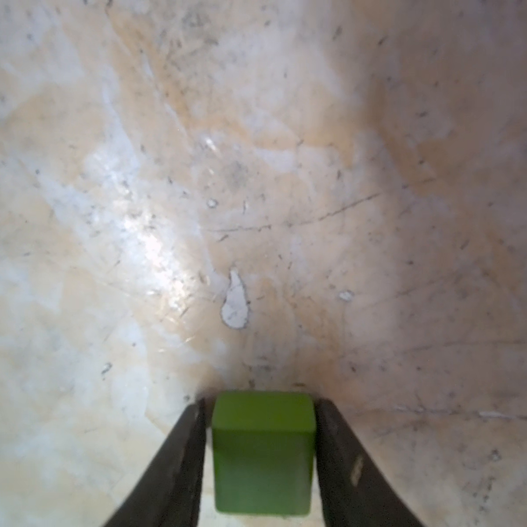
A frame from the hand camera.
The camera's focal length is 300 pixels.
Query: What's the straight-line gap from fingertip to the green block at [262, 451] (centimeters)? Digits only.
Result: 1.0
